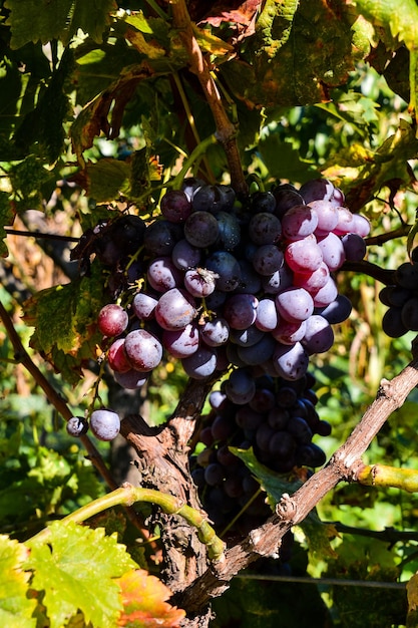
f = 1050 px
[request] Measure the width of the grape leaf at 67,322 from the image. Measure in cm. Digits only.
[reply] 6.5
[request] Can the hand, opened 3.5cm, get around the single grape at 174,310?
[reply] yes
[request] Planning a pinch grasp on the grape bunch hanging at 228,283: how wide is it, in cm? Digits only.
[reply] 15.0
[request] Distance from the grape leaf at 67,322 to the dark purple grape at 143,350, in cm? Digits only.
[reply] 7.8
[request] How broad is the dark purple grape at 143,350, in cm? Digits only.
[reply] 2.3
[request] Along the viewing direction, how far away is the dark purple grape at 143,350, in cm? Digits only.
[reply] 55.4
